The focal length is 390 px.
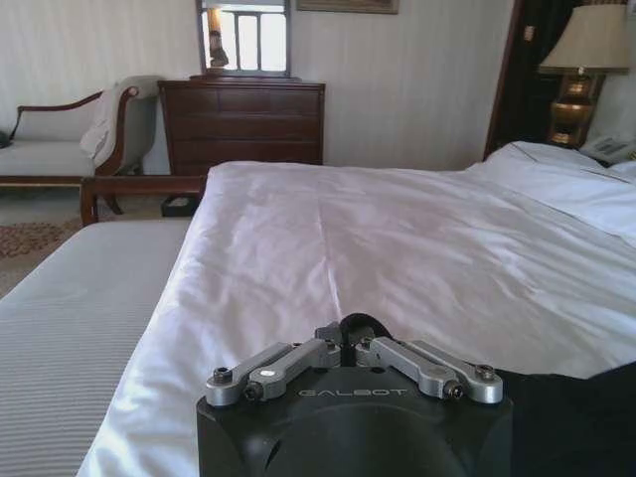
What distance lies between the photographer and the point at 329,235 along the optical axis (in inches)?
36.47

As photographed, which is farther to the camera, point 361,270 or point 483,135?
point 483,135

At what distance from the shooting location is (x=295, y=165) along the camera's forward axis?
154.8 centimetres

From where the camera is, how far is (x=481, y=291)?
0.729 m

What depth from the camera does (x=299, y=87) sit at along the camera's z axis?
2789 mm

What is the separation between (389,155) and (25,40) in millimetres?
2930

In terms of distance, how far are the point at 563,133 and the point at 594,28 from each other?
537 mm

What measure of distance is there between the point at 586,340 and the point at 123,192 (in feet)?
4.855

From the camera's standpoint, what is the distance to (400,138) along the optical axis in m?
3.463

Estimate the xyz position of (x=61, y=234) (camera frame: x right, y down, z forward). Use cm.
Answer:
(-156.9, -5.3, 236.9)

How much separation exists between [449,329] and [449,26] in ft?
10.679

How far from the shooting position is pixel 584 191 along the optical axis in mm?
1099

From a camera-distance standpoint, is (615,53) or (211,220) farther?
(615,53)

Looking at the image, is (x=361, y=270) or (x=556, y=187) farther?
(x=556, y=187)

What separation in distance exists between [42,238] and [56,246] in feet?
0.621

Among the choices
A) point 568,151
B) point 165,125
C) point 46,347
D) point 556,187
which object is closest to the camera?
point 46,347

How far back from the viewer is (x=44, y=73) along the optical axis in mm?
2941

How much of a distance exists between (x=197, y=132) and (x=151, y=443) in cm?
269.9

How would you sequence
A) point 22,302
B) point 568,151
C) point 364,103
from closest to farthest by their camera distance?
point 22,302, point 568,151, point 364,103

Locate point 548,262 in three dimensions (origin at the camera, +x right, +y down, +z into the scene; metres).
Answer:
(0.488, 0.043, 0.829)

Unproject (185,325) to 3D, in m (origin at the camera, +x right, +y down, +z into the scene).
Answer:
(-0.209, 0.130, 0.613)

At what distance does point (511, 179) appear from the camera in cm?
140.3

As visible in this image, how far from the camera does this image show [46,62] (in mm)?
2917
